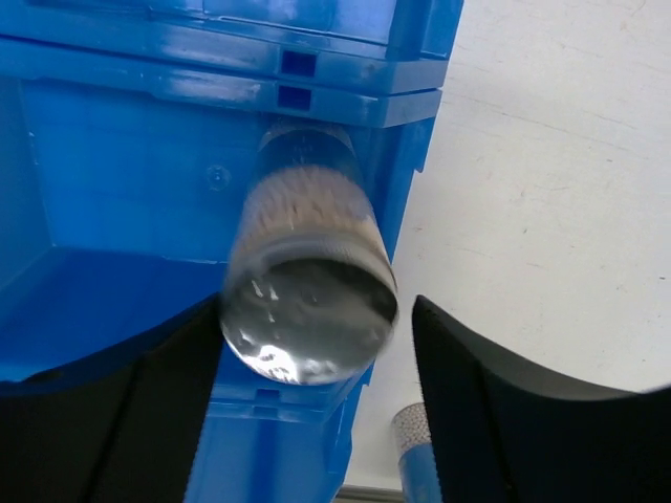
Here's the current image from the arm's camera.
the silver-lidded cylinder near column 302, row 237 camera range: 0.111m.
the silver-lidded cylinder near column 302, row 237 left-right offset: Left by 0.003m.
